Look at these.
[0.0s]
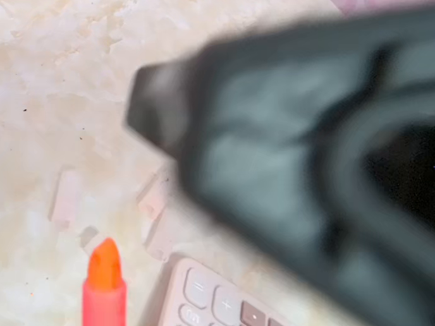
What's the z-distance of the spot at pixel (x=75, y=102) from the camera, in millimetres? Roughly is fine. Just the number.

318

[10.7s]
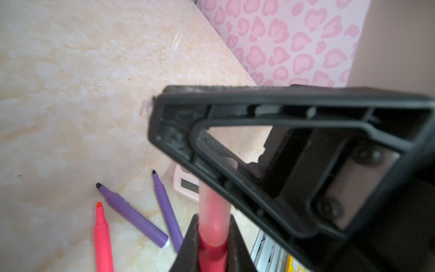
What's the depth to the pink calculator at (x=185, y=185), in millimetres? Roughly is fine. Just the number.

235

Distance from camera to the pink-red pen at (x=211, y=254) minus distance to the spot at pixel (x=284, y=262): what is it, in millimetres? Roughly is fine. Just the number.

-242

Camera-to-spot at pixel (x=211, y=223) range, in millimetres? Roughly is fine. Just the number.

71

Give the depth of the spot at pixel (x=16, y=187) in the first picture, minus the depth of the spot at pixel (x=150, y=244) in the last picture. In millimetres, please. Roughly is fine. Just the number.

51

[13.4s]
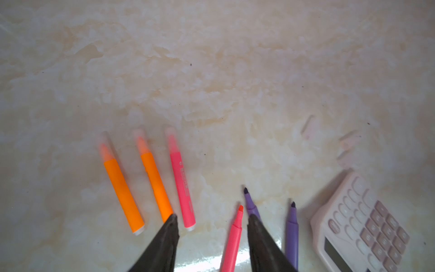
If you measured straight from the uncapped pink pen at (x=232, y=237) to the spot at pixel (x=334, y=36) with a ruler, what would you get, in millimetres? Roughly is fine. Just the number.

392

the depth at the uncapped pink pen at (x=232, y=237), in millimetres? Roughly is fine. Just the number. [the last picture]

203

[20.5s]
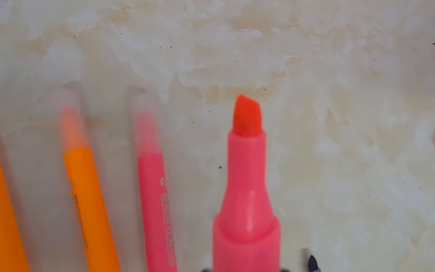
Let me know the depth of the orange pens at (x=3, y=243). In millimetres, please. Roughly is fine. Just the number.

190

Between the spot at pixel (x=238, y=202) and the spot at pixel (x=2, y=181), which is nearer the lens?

spot at pixel (x=238, y=202)

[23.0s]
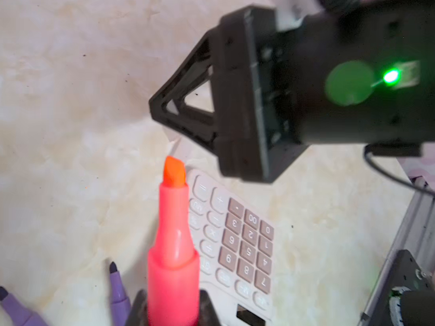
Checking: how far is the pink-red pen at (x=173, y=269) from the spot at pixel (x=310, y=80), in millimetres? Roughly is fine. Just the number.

89

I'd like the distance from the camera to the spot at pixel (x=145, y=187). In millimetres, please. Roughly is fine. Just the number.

240

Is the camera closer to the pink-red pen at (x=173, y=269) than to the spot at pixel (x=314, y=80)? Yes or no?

Yes

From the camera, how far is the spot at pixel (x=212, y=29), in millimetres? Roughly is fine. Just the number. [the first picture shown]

463

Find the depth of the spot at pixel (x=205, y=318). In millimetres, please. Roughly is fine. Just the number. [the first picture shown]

281

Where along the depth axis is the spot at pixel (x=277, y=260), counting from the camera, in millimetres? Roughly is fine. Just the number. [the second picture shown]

305

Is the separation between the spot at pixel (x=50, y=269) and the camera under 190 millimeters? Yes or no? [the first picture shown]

No

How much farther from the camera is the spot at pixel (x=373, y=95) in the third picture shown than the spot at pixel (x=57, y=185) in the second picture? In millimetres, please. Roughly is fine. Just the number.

98

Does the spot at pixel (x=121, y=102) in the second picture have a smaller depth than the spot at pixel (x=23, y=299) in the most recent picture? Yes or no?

No

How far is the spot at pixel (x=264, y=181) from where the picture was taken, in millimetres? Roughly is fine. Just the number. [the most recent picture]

115

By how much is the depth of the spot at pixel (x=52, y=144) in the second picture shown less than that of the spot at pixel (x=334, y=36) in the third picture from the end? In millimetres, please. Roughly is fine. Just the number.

104

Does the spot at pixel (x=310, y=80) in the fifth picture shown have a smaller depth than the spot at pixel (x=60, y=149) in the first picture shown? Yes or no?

Yes

